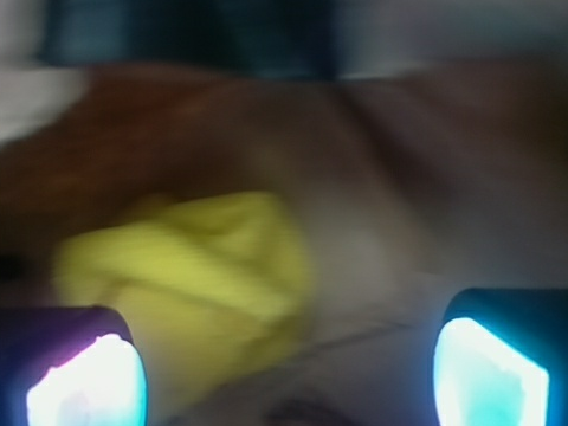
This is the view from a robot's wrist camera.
**Question:** Which is the more distant of point x=305, y=114 and point x=223, y=303?
**Answer:** point x=305, y=114

**Question:** Measure the straight-line distance from point x=407, y=352 to point x=314, y=369. [metres]
**Answer:** 0.032

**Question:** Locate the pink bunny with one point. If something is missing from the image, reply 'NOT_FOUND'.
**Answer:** NOT_FOUND

**Question:** Where in the image can you see a yellow cloth? If something is missing from the image, reply 'NOT_FOUND'.
**Answer:** x=201, y=270

